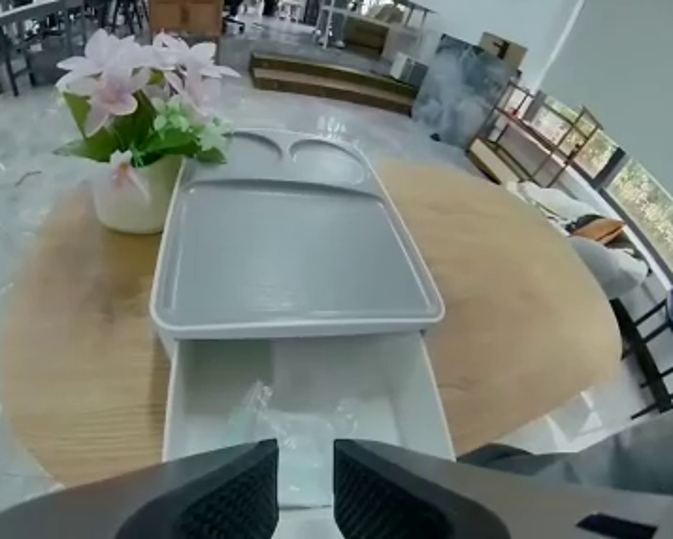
Would pixel <368, 210> be farther from the viewpoint than pixel <396, 155>? True or false?
false

Would pixel <259, 70> be farther from the viewpoint than the white open box at <366, 375>? True or false?
true

Would pixel <80, 313> be farther from the viewpoint than pixel <445, 200>? True or false?
false

